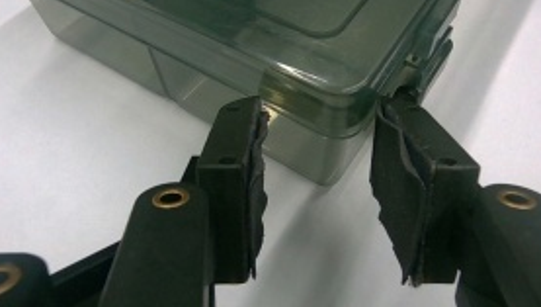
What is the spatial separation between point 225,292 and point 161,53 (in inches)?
2.67

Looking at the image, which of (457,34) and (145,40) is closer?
(145,40)

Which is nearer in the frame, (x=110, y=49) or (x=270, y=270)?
(x=270, y=270)

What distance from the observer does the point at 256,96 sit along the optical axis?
102 mm

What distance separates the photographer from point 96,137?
0.141 metres

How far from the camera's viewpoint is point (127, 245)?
6.1cm

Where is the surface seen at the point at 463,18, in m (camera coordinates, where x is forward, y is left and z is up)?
(0.165, -0.077, 0.054)

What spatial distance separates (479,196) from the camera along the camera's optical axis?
66 millimetres

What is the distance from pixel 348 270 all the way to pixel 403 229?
3.9 cm

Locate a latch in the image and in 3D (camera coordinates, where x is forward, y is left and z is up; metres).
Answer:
[432,34], at (0.106, -0.042, 0.031)

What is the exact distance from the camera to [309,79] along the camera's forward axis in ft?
0.303

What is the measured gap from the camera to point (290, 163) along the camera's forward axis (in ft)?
0.422

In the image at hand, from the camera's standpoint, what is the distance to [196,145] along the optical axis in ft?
0.452

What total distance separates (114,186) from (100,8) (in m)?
0.052

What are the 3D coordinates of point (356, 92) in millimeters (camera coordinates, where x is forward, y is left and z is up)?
(91, -19, 13)

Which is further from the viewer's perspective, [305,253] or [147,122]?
[147,122]

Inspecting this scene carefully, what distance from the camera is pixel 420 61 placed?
0.347 feet

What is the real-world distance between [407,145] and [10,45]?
0.159 m
